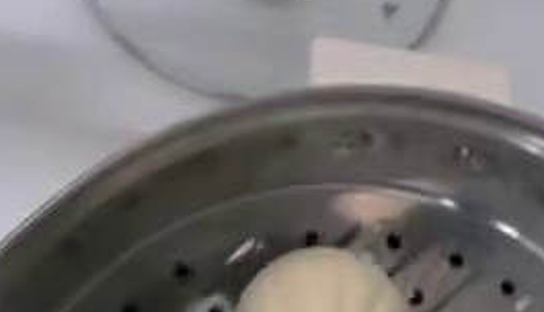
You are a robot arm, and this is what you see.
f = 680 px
From where the picture was taken, the surface at <198, 146> is about 256mm away.
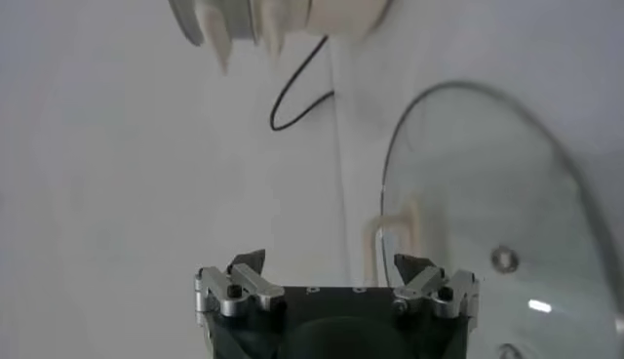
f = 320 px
From where the picture was taken, the surface at <265, 148> is about 626mm away.
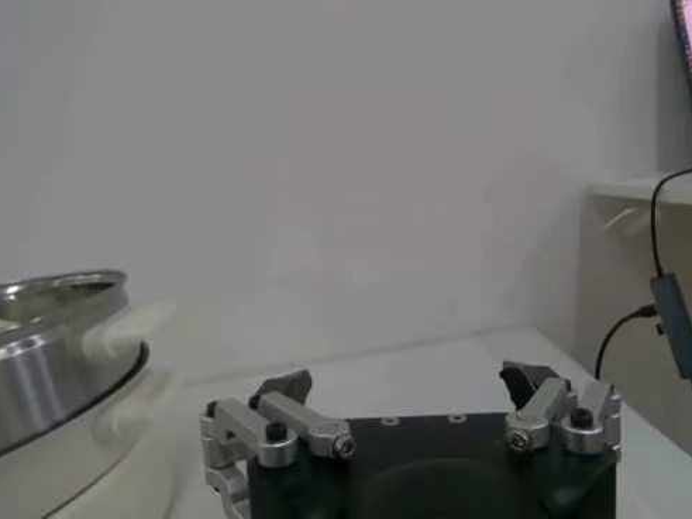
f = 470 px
From where the picture was taken, the surface at <516, 26> is about 641mm away.
